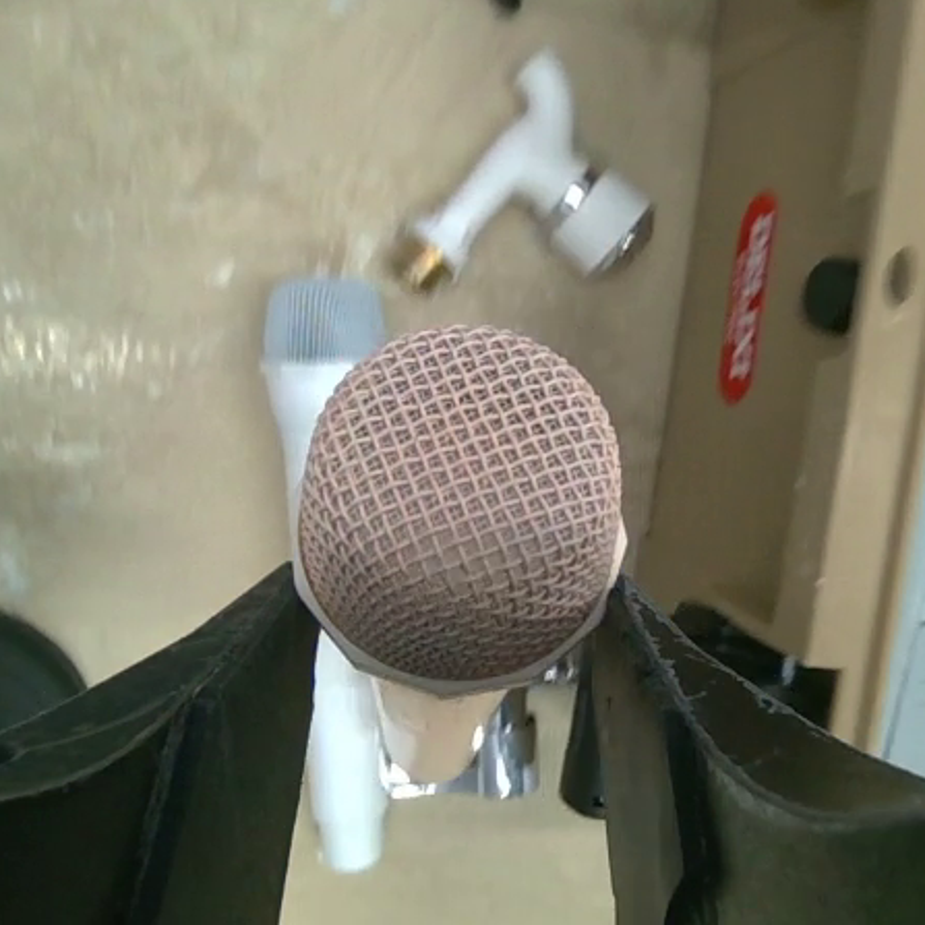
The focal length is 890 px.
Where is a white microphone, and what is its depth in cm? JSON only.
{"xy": [458, 505], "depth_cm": 10.8}
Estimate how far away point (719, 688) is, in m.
0.09
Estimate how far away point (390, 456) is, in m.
0.11
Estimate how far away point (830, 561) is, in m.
0.23
